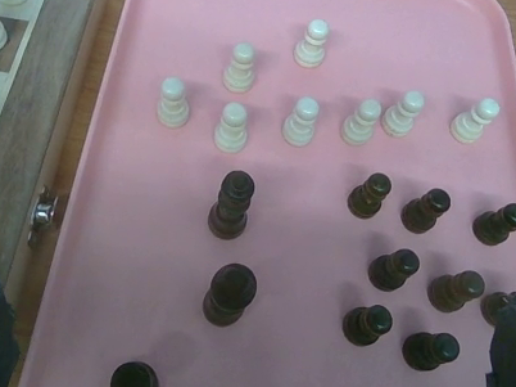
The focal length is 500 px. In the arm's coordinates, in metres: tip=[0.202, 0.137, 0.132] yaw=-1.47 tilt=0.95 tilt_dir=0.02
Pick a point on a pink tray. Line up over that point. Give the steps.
Pink tray: at (161, 323)
Where the gripper would land: (222, 368)
Gap right in the image ≈ -0.025 m
Gap up in the image ≈ 0.017 m
Image right, in the arm's axes = (cos(yaw), sin(yaw)) = (cos(-1.47), sin(-1.47)) = (0.101, -0.995)
Image up, in the arm's axes = (-sin(yaw), cos(yaw)) = (0.995, 0.101)
Move = gap right × image right + gap up × image up = -0.025 × (0.101, -0.995) + 0.017 × (0.995, 0.101) = (0.014, 0.027) m
New position = tip + move = (0.202, 0.137) + (0.014, 0.027) = (0.216, 0.164) m
Length of the move = √(0.014² + 0.027²) = 0.030 m
Already lined up (within 0.02 m)? 0.030 ≥ 0.02, so no
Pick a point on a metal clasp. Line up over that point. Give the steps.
Metal clasp: at (41, 212)
Where the gripper would land: (222, 368)
Gap right in the image ≈ -0.078 m
Gap up in the image ≈ 0.056 m
Image right, in the arm's axes = (cos(yaw), sin(yaw)) = (cos(-1.47), sin(-1.47)) = (0.101, -0.995)
Image up, in the arm's axes = (-sin(yaw), cos(yaw)) = (0.995, 0.101)
Move = gap right × image right + gap up × image up = -0.078 × (0.101, -0.995) + 0.056 × (0.995, 0.101) = (0.048, 0.083) m
New position = tip + move = (0.202, 0.137) + (0.048, 0.083) = (0.250, 0.220) m
Length of the move = √(0.048² + 0.083²) = 0.096 m
Already lined up (within 0.02 m)? 0.096 ≥ 0.02, so no
